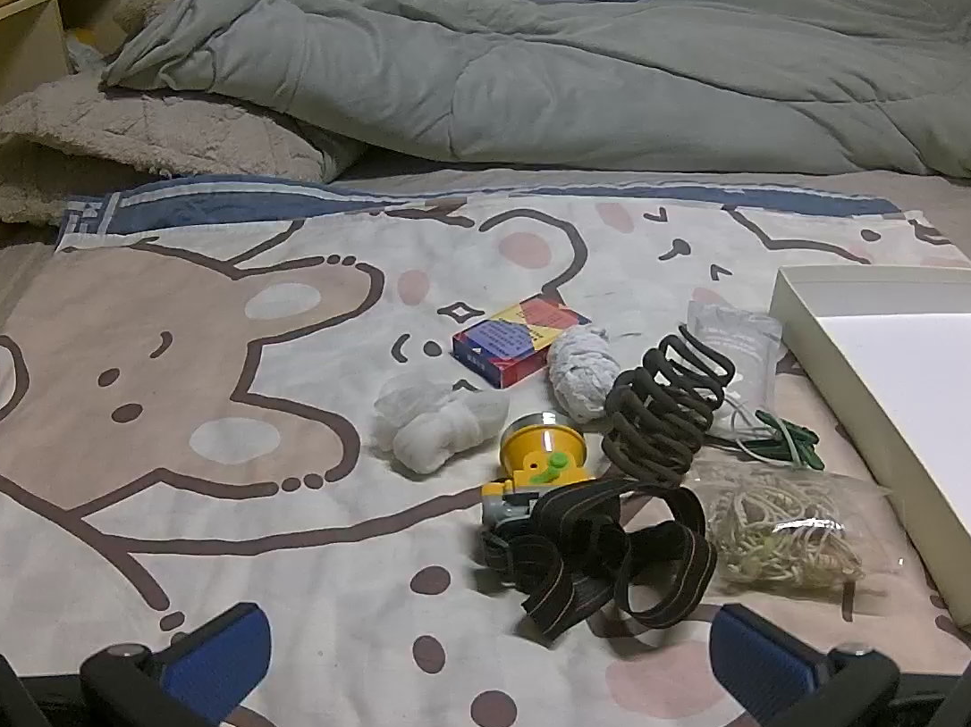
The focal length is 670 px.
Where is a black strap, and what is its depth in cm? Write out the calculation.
Pixel: (603, 558)
Endpoints: (593, 480), (605, 604)
Size in pixels = sqrt((605 - 593)^2 + (604 - 480)^2) = 125 px
Real size ≈ 6.4 cm
Depth = focal length * real size / size in pixels = 670 * 6.4 / 125 = 34.3 cm
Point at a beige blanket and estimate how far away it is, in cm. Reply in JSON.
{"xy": [134, 152], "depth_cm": 59.2}
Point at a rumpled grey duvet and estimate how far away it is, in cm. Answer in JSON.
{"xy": [581, 62], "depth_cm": 75.0}
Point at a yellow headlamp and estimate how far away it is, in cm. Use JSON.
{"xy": [543, 460], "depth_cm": 36.1}
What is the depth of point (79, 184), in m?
0.616
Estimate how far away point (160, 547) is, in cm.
35.5
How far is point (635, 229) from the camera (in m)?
0.600
